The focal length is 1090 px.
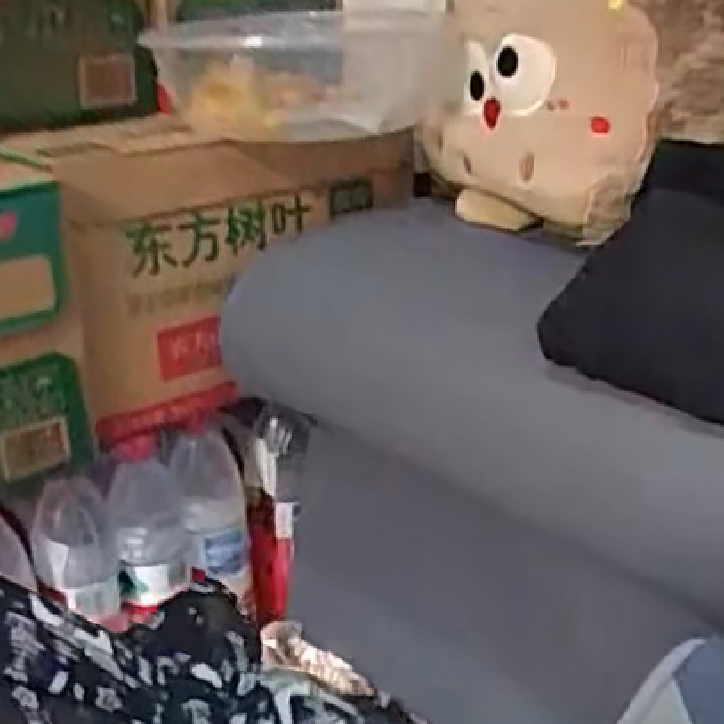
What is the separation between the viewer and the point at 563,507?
0.677m

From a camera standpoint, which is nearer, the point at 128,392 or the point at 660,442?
the point at 660,442

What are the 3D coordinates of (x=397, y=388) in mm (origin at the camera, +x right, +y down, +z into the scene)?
(24, 18, 738)

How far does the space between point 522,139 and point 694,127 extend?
0.113m

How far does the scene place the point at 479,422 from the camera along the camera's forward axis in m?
0.692

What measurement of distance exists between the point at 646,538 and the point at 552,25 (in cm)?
32.5

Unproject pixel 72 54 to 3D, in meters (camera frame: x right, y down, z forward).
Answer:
(-0.204, -0.215, 0.786)

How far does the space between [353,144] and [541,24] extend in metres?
0.153

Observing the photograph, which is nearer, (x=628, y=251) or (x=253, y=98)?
(x=628, y=251)

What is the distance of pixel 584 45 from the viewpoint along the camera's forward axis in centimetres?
70.3

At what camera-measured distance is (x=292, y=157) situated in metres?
0.775

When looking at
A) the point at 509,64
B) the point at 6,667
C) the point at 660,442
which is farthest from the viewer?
the point at 509,64

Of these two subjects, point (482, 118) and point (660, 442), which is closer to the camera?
point (660, 442)

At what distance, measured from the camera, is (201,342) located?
0.802 m

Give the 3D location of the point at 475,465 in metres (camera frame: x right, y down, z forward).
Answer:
(0.075, 0.068, 0.716)

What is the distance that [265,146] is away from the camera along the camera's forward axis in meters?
0.765

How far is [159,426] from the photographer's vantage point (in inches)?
32.58

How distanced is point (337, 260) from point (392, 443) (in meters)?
0.136

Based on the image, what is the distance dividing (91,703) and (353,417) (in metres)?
0.614

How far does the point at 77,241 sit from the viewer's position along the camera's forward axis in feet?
2.435

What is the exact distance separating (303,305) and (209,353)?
80mm

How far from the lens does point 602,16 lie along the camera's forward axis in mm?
693

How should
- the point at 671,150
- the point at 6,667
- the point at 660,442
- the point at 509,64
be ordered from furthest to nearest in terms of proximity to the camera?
the point at 509,64 > the point at 671,150 > the point at 660,442 > the point at 6,667
